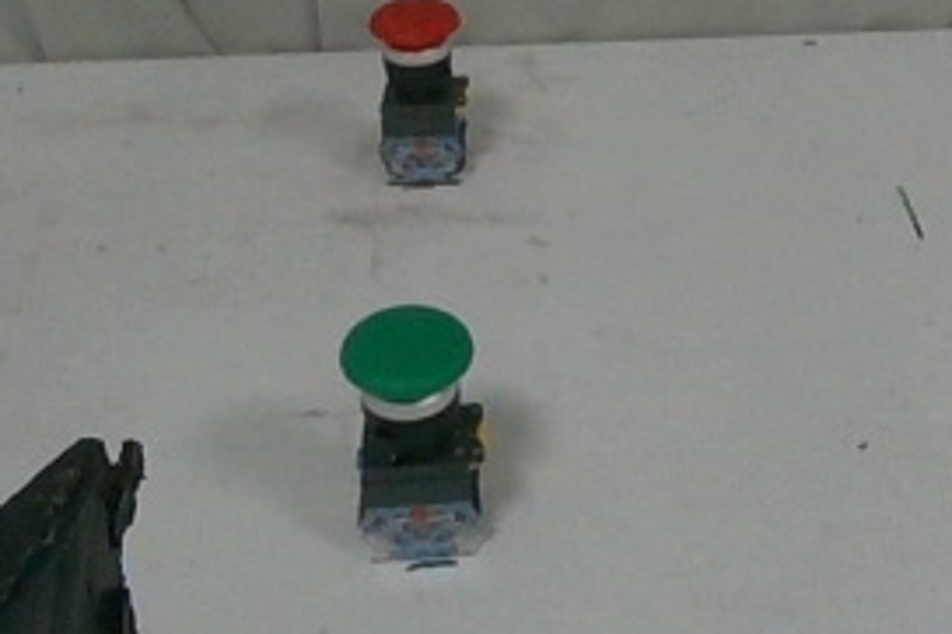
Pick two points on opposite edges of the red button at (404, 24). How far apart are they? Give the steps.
Physical size ~ 3.7 cm
Edge pixels: (372, 24), (460, 24)
Size in the image = 460 - 372 = 88 px
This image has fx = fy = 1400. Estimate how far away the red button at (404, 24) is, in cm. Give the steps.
Distance from the camera = focal length * physical size / size in the image = 1400 * 3.7 / 88 = 58.9 cm
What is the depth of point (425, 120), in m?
0.593
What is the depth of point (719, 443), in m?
0.471
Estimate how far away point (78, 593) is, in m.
0.091
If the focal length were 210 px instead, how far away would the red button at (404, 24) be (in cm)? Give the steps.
Distance from the camera = focal length * physical size / size in the image = 210 * 3.7 / 88 = 8.8 cm
